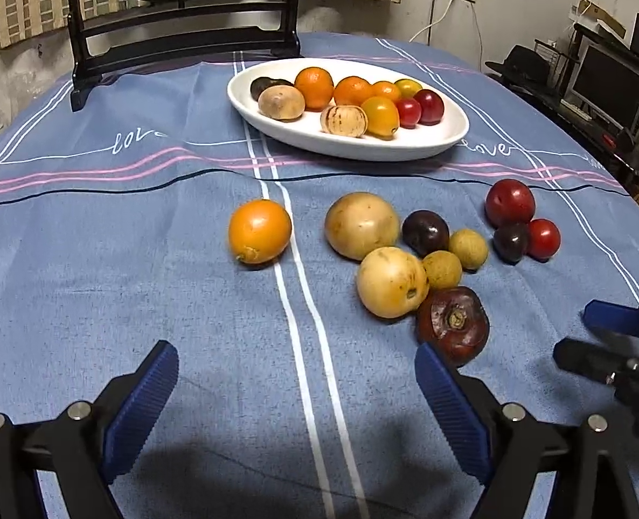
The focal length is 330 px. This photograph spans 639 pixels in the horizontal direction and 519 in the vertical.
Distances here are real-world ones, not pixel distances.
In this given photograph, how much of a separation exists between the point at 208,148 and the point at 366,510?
28.5 cm

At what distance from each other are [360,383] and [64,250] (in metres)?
0.203

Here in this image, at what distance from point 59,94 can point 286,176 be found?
1.441 ft

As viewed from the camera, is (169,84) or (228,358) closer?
(228,358)

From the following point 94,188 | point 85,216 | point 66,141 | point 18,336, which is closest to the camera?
point 18,336

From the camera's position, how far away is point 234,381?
14.3 centimetres

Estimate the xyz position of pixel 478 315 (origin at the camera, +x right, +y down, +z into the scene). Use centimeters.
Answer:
(8.4, 2.9, 15.8)

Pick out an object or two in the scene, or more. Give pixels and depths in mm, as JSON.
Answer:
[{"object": "blue striped tabletop", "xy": [80, 288], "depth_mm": 160}, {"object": "blue tablecloth", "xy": [91, 256], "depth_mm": 176}]

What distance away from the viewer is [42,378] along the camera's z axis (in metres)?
0.120

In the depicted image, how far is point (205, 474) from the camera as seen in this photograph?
11.1 centimetres

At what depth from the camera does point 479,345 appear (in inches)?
5.96

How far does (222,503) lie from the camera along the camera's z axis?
103mm

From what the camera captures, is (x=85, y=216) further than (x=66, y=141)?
No

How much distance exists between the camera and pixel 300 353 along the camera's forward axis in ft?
0.513

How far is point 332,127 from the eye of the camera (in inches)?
10.42

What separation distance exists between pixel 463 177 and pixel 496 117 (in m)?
0.207

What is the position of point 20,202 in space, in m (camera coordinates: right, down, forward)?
(-0.256, -0.049, 0.196)

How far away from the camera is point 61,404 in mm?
115
